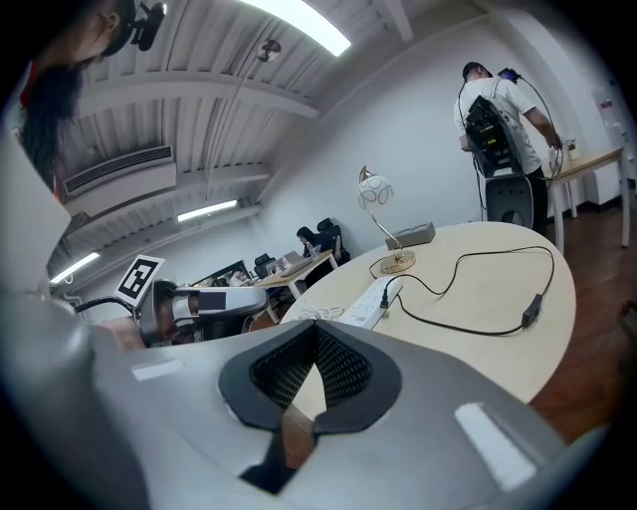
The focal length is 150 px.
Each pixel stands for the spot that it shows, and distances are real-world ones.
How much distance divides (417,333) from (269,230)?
3.63m

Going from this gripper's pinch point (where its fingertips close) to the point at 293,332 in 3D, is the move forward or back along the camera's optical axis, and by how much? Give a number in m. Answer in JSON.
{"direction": "back", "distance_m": 0.020}

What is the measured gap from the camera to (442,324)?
224 mm

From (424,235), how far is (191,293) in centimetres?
77.0

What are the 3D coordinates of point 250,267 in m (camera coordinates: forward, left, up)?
(3.667, 1.787, -0.446)

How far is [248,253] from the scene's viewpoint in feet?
12.10

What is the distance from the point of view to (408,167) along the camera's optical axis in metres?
1.40

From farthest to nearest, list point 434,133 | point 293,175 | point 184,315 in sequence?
point 293,175
point 434,133
point 184,315

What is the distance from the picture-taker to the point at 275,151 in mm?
2468

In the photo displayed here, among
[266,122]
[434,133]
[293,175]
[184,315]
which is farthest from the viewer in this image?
[293,175]

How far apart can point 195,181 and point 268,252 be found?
93.89 inches

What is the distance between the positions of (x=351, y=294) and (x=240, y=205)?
378.5 cm

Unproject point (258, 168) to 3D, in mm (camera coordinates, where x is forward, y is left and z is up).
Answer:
(2604, 1192, 1582)

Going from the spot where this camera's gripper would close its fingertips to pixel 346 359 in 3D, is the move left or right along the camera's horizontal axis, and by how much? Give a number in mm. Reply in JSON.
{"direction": "right", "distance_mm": 22}

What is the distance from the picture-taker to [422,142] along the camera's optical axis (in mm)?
1202

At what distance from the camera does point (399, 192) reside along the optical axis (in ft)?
5.16

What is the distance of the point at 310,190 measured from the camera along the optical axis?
2383 mm

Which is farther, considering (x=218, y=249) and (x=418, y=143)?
(x=218, y=249)

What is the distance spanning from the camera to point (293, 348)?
0.08 m

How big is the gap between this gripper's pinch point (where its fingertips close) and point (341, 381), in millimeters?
47

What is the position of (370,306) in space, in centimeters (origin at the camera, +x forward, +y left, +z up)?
(36.2, -13.1, -14.4)

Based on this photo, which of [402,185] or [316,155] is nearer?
[402,185]

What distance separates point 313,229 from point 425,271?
233.1 centimetres

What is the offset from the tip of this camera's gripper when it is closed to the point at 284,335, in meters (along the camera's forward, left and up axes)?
(-0.025, 0.014, 0.002)

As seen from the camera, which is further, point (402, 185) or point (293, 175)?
point (293, 175)

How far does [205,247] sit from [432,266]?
159.18 inches

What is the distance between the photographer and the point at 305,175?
7.626 ft
